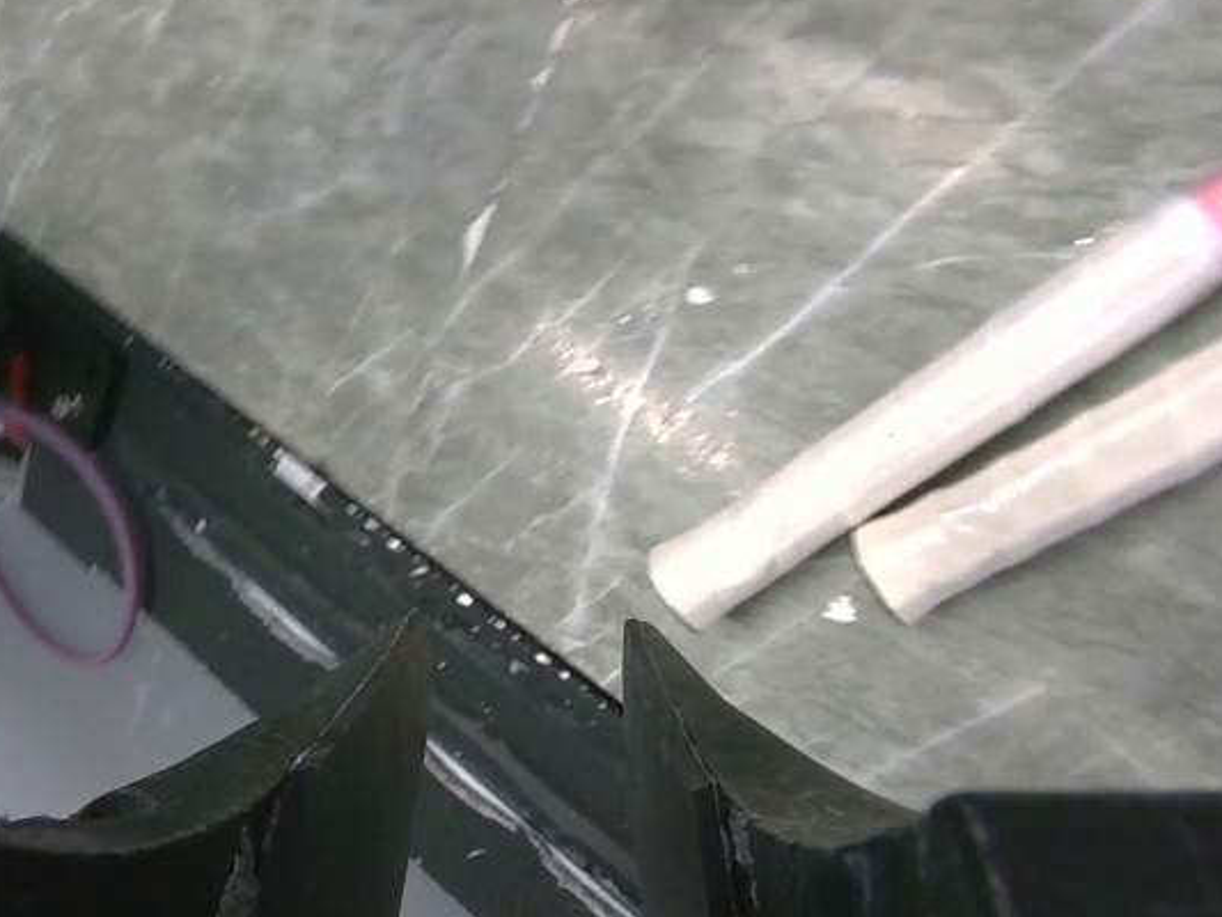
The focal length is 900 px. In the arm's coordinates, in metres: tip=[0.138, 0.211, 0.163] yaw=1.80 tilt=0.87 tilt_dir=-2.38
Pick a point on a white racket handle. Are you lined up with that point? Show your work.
White racket handle: pixel (1202, 413)
Spot straight below the gripper: (771, 536)
Gap right in the picture ≈ 0.099 m
Gap up in the picture ≈ 0.036 m
Picture right, in the arm's axes = (cos(yaw), sin(yaw)) = (cos(1.80), sin(1.80)) = (-0.227, 0.974)
Picture up, in the arm's axes = (-sin(yaw), cos(yaw)) = (-0.974, -0.227)
Move = gap right × picture right + gap up × picture up = 0.099 × (-0.227, 0.974) + 0.036 × (-0.974, -0.227) = (-0.058, 0.088) m
New position = tip + move = (0.138, 0.211) + (-0.058, 0.088) = (0.080, 0.299) m
Length of the move = √((-0.058)² + 0.088²) = 0.105 m
Lined up (within 0.02 m)? 0.105 ≥ 0.02, so no
